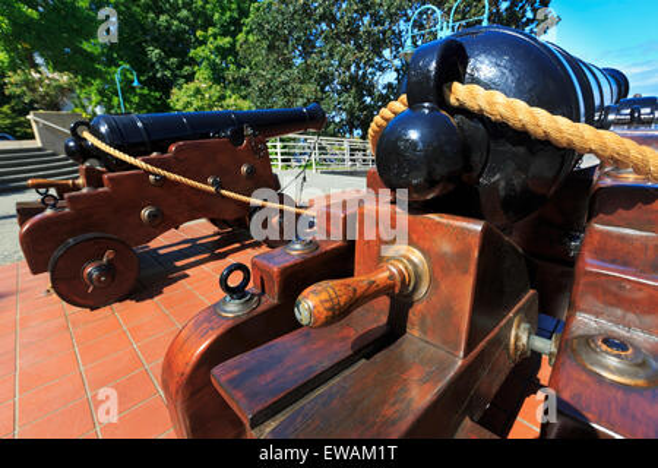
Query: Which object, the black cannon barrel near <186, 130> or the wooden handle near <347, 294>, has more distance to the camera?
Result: The black cannon barrel.
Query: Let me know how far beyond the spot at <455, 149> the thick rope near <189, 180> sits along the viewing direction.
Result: Approximately 139.9 cm.
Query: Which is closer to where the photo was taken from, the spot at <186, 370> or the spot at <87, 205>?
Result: The spot at <186, 370>.
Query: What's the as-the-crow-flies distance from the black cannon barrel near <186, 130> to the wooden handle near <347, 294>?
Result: Approximately 195.3 cm.
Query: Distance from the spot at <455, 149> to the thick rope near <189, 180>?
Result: Approximately 173.5 cm.
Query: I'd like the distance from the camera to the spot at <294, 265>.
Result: Approximately 99.6 cm.
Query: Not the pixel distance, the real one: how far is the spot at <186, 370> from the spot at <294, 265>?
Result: Approximately 35.4 cm.
